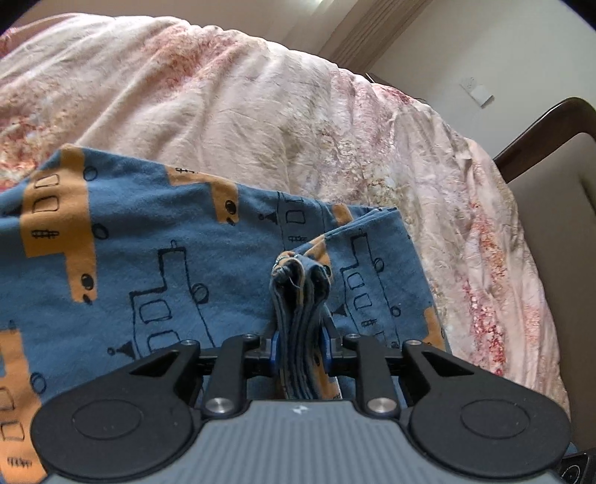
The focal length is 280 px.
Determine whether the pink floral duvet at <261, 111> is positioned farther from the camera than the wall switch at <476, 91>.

No.

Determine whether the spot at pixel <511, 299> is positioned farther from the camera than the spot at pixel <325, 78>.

Yes.

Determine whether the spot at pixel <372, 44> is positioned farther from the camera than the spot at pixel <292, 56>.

Yes.

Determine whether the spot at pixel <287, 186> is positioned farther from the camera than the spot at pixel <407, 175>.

No.

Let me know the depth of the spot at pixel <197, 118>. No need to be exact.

I'd estimate 0.16 m.

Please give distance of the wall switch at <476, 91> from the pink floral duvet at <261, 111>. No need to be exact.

Somewhere around 1.11 m.

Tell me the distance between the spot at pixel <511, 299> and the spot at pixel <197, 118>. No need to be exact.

Around 0.47 m.

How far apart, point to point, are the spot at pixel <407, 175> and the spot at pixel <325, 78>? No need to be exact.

That's roughly 0.15 m.

